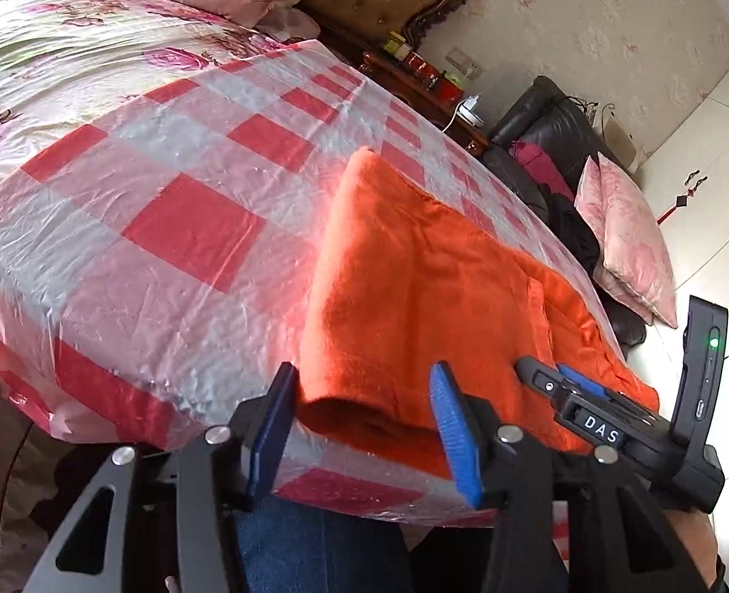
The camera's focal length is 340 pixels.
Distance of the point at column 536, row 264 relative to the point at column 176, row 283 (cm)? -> approx. 32.3 centimeters
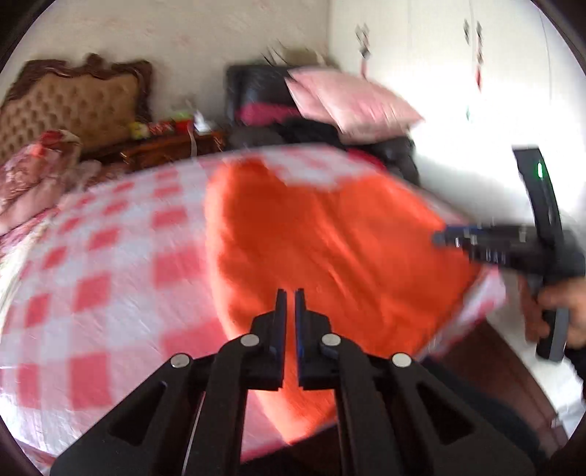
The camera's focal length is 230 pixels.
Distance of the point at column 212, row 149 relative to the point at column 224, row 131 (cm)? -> approx. 11.0 centimeters
